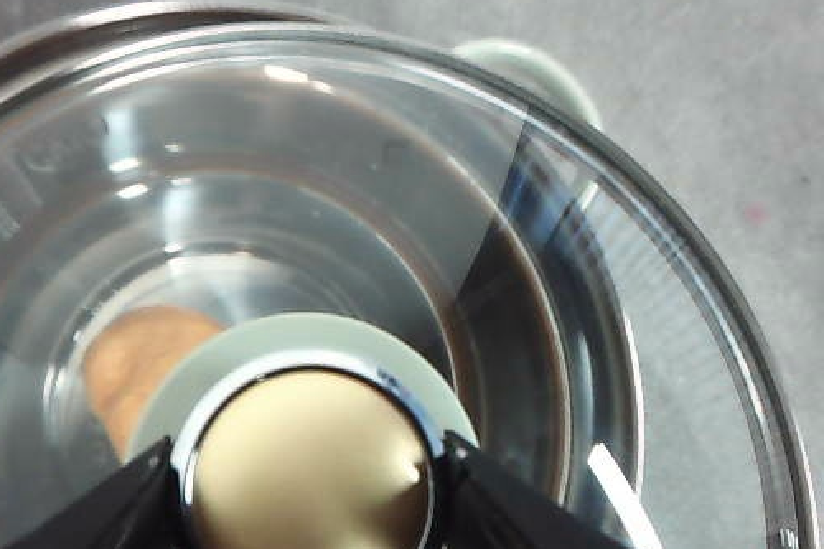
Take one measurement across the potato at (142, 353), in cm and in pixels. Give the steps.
Physical span ~ 4.6 cm
Opposite edges: (96, 415), (178, 307)
Span in the image = sqrt((178 - 96)**2 + (415 - 307)**2) = 136 px
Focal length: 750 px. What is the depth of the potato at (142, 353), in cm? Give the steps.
Depth = focal length * physical span / span in the image = 750 * 4.6 / 136 = 25.4 cm
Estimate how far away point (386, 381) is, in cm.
11.7
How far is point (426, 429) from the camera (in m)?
0.115
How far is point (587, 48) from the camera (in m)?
0.397
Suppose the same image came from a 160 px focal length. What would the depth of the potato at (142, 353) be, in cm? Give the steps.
Depth = focal length * physical span / span in the image = 160 * 4.6 / 136 = 5.4 cm
